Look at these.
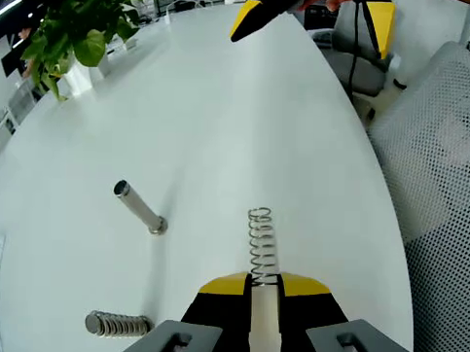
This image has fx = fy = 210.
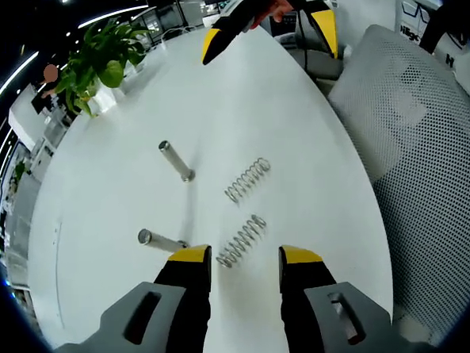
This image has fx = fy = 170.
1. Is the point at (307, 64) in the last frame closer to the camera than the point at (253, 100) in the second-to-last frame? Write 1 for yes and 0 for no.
0
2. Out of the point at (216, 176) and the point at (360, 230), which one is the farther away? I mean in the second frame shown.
The point at (216, 176)
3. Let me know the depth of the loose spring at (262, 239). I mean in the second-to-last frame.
144 millimeters
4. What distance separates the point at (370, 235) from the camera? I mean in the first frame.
133 millimeters
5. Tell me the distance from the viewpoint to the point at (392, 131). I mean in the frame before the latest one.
171 millimeters
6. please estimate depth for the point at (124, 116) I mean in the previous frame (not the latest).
271 millimeters
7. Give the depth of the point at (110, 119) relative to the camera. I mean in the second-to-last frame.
278 millimeters
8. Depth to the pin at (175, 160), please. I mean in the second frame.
159 millimeters
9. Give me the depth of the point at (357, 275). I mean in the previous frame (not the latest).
116 millimeters
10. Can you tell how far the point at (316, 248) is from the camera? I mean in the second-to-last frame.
134 millimeters
